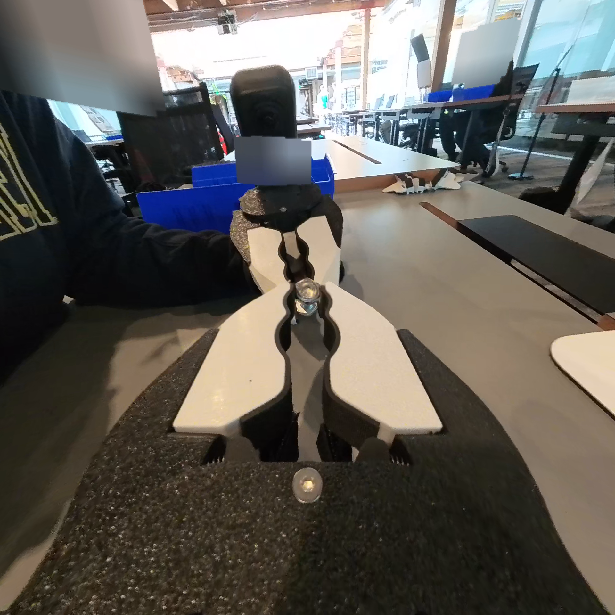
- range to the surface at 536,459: 14.8 centimetres
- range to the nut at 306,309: 14.3 centimetres
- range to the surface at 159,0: 463.3 centimetres
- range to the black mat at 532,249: 33.6 centimetres
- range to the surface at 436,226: 42.7 centimetres
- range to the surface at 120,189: 328.1 centimetres
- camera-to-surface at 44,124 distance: 24.9 centimetres
